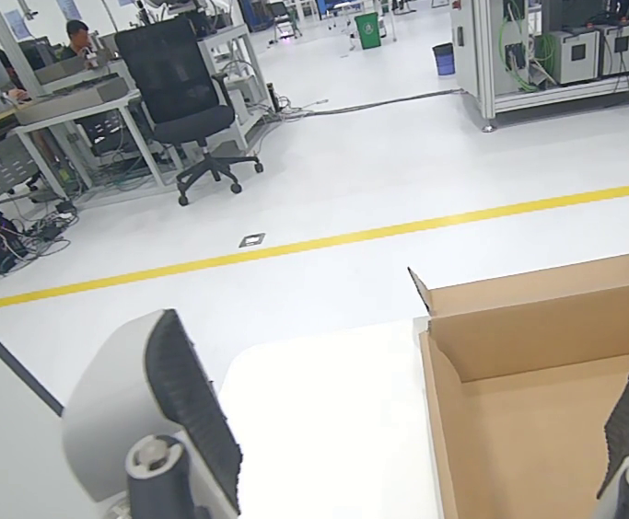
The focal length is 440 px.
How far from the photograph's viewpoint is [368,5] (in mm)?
6330

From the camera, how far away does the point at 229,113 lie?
3.121 meters

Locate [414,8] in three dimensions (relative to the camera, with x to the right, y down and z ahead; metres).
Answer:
(1.369, -3.414, 6.331)

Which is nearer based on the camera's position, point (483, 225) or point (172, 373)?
point (172, 373)

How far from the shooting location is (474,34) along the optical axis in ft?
8.927

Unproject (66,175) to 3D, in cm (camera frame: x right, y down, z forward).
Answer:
(-192.8, -64.1, 397.2)

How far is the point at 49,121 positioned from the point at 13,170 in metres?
0.605

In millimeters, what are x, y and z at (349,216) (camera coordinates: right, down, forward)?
(184, -220, 2361)

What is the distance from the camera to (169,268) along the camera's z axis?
243.2cm

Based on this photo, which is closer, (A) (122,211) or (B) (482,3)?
(B) (482,3)

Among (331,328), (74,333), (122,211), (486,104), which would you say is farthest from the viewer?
(122,211)

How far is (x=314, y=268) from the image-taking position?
2.016 metres

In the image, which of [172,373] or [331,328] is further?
[331,328]

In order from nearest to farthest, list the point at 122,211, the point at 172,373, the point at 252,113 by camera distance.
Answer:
the point at 172,373, the point at 122,211, the point at 252,113

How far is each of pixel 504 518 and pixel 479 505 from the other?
35mm

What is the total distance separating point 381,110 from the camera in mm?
3803

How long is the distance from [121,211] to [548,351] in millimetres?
3431

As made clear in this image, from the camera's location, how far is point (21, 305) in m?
2.554

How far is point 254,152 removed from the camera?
371.5cm

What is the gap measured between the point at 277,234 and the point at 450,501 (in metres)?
2.238

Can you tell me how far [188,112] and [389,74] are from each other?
2.282 m

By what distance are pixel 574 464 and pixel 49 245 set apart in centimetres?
354.5

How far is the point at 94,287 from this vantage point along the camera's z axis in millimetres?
2492
